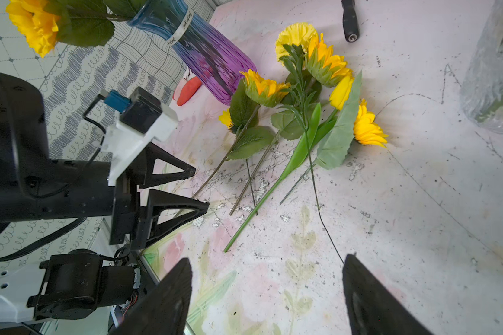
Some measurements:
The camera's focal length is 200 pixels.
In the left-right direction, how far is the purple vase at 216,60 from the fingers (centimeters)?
Left 9 cm.
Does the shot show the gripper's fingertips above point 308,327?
Yes.
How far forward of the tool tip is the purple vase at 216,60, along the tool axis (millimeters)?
328 mm.
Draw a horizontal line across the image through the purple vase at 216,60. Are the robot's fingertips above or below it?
Below.
